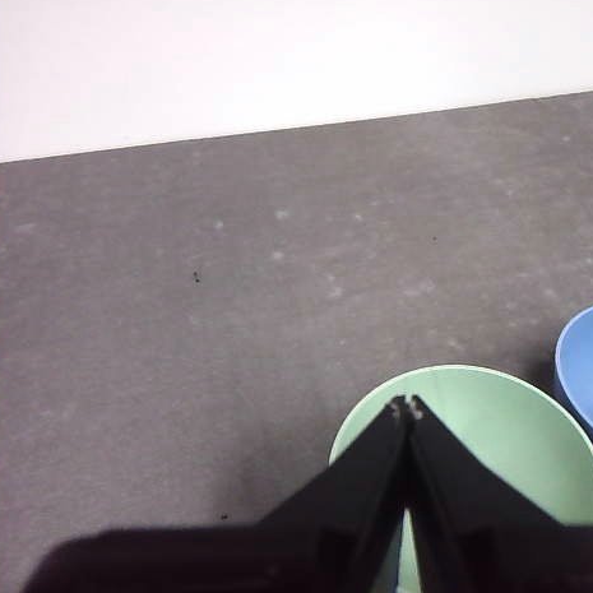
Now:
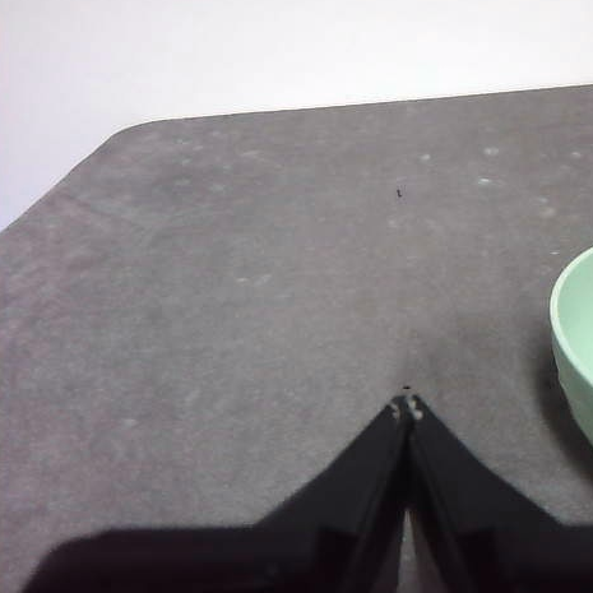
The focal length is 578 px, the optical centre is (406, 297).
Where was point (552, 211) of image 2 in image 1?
[339, 291]
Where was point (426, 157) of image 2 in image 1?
[219, 225]
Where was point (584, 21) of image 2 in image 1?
[356, 63]
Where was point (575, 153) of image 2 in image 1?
[357, 215]
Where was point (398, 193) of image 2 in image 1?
[195, 276]
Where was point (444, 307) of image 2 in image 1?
[251, 420]
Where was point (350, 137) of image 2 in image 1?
[136, 197]
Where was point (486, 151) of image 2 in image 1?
[277, 214]
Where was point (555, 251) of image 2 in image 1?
[342, 341]
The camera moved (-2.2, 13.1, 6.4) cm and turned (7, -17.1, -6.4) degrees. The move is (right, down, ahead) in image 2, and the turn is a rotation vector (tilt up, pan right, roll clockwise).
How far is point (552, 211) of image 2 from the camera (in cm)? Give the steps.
Match in image 1: (339, 291)
Lens distortion: small
With the camera's turn undone = (339, 291) rotated by (-7, 17.1, 6.4) degrees = (510, 365)
Disparity in y = 365 - 211 = 154 px
Pixels from centre = 365 - 297 = 68 px
Depth = (focal length × move down - pixels from centre × move ahead) / disparity = (578 × 13.1 - 68 × 6.4) / 154 = (7571.8 - 435.2) / 154 = 7136.6 / 154 = 46.3 cm
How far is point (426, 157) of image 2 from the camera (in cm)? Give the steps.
Match in image 1: (219, 225)
Lens distortion: small
With the camera's turn undone = (219, 225) rotated by (-7, 17.1, 6.4) degrees = (403, 288)
Disparity in y = 288 - 157 = 131 px
Pixels from centre = 288 - 297 = -9 px
Depth = (focal length × move down - pixels from centre × move ahead) / disparity = (578 × 13.1 - (-9) × 6.4) / 131 = (7571.8 - (-57.6)) / 131 = 7629.4 / 131 = 58.2 cm
